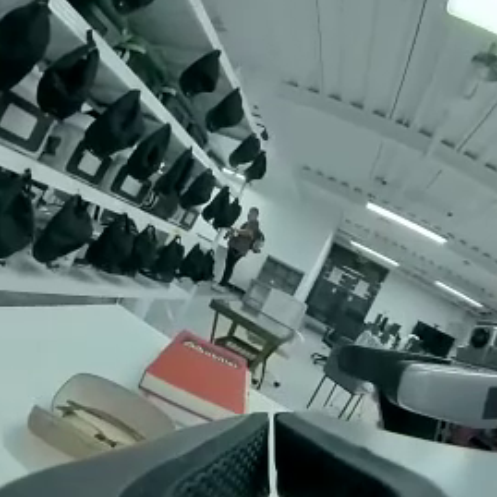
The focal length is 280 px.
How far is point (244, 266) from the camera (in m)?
4.600
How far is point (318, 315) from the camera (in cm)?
452.4
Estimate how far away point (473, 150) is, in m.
2.062
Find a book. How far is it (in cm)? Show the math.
Location: (200, 372)
Opposite edges: (155, 357), (247, 400)
Size in pixels = sqrt((247 - 155)^2 + (400 - 357)^2) = 102 px
Physical size ≈ 17.6 cm
Distance from the camera = focal length * physical size / size in pixels = 280 * 17.6 / 102 = 48.3 cm
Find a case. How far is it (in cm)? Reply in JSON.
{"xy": [98, 414], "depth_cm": 29.6}
